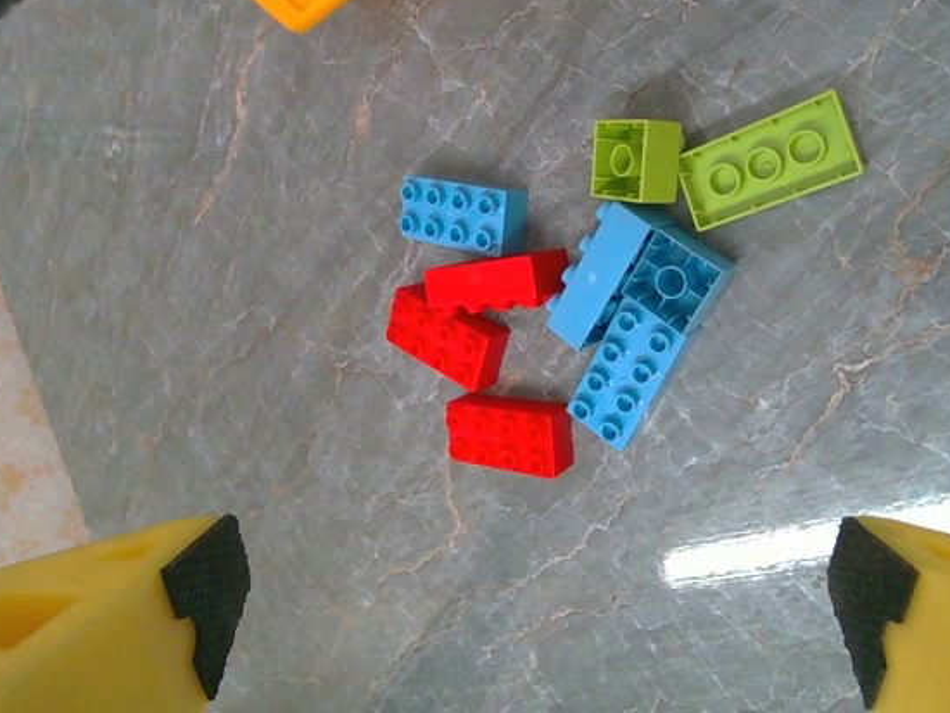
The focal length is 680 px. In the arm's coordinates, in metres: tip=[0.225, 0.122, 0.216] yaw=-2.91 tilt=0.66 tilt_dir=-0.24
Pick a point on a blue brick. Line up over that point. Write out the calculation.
Blue brick: pixel (677, 280)
Going straight down, the gripper lands at: (837, 309)
Gap right in the picture ≈ -0.059 m
Gap up in the picture ≈ 0.009 m
Picture right, in the arm's axes = (cos(yaw), sin(yaw)) = (cos(-2.91), sin(-2.91)) = (-0.973, -0.230)
Picture up, in the arm's axes = (-sin(yaw), cos(yaw)) = (0.230, -0.973)
Move = gap right * picture right + gap up * picture up = -0.059 * (-0.973, -0.230) + 0.009 * (0.230, -0.973) = (0.059, 0.005) m
Goal = tip + move = (0.225, 0.122) + (0.059, 0.005) = (0.284, 0.127) m
Distance to move = sqrt(0.059^2 + 0.005^2) = 0.059 m
Lined up before the move (within 0.02 m)? 0.059 >= 0.02, so no
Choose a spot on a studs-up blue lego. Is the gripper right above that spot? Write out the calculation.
Studs-up blue lego: pixel (460, 216)
Going straight down, the gripper lands at: (837, 309)
Gap right in the picture ≈ -0.169 m
Gap up in the picture ≈ 0.030 m
Picture right, in the arm's axes = (cos(yaw), sin(yaw)) = (cos(-2.91), sin(-2.91)) = (-0.973, -0.230)
Picture up, in the arm's axes = (-sin(yaw), cos(yaw)) = (0.230, -0.973)
Move = gap right * picture right + gap up * picture up = -0.169 * (-0.973, -0.230) + 0.030 * (0.230, -0.973) = (0.171, 0.010) m
Goal = tip + move = (0.225, 0.122) + (0.171, 0.010) = (0.396, 0.132) m
Distance to move = sqrt(0.171^2 + 0.010^2) = 0.171 m
Lined up (within 0.02 m)? 0.171 >= 0.02, so no
